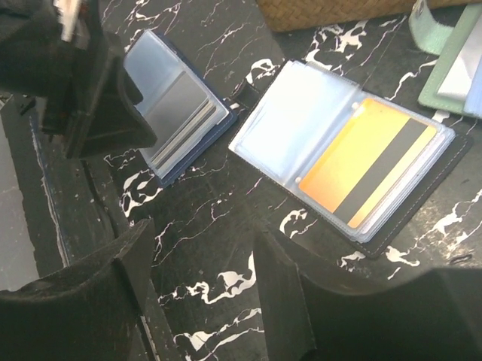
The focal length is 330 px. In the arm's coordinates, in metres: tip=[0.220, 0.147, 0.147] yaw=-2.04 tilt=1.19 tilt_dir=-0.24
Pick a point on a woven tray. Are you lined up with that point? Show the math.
Woven tray: at (313, 15)
Spot straight below the gripper: (284, 245)
Offset right in the image ≈ 0.045 m
Offset up in the image ≈ 0.182 m
Image right, in the arm's axes = (cos(yaw), sin(yaw)) = (cos(-2.04), sin(-2.04)) = (-0.452, -0.892)
Image up, in the arm's axes = (-sin(yaw), cos(yaw)) = (0.892, -0.452)
Move = offset right × image right + offset up × image up = 0.045 × (-0.452, -0.892) + 0.182 × (0.892, -0.452) = (0.142, -0.122) m
Target = tip + move = (0.220, 0.147) + (0.142, -0.122) = (0.362, 0.025) m
Distance to move = √(0.142² + (-0.122)²) = 0.187 m
Lined up (within 0.02 m)? 0.187 ≥ 0.02, so no
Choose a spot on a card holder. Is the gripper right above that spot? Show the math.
Card holder: at (351, 150)
Spot straight below the gripper: (284, 245)
Offset right in the image ≈ 0.059 m
Offset up in the image ≈ 0.066 m
Image right, in the arm's axes = (cos(yaw), sin(yaw)) = (cos(-2.04), sin(-2.04)) = (-0.452, -0.892)
Image up, in the arm's axes = (-sin(yaw), cos(yaw)) = (0.892, -0.452)
Move = offset right × image right + offset up × image up = 0.059 × (-0.452, -0.892) + 0.066 × (0.892, -0.452) = (0.032, -0.082) m
Target = tip + move = (0.220, 0.147) + (0.032, -0.082) = (0.252, 0.065) m
Distance to move = √(0.032² + (-0.082)²) = 0.088 m
Lined up (within 0.02 m)? 0.088 ≥ 0.02, so no
